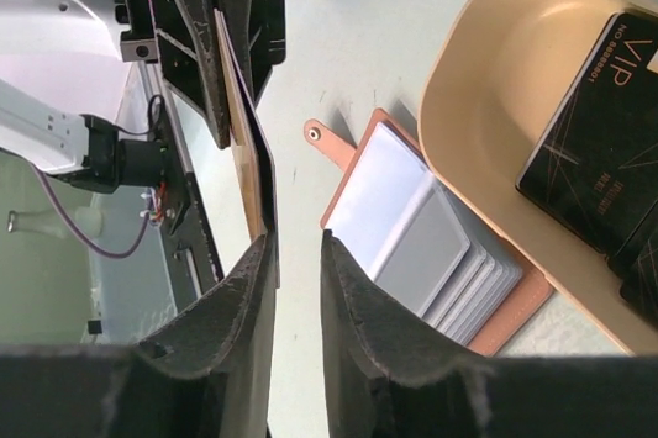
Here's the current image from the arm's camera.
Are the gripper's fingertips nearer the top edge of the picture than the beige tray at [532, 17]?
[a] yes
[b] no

b

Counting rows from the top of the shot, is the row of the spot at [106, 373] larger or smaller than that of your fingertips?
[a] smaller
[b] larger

b

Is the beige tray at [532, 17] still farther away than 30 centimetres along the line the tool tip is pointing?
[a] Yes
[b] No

b

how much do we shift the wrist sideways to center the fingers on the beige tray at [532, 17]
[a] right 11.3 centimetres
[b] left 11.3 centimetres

a

